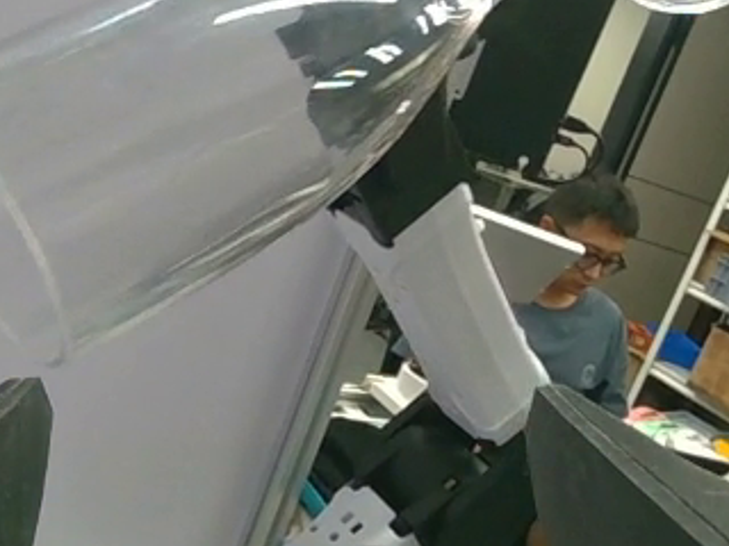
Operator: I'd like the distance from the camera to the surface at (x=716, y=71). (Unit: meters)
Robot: Estimated at 4.449 m.
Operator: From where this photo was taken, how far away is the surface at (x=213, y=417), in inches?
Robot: It's 35.5 in away.
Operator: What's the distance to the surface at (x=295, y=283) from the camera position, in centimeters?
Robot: I'd estimate 89.2 cm.
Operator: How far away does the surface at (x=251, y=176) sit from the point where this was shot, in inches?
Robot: Around 6.8 in.
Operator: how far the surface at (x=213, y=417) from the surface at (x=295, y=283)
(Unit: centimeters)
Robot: Looks like 14.7 cm.
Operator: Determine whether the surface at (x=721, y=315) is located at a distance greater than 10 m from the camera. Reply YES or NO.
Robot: NO.
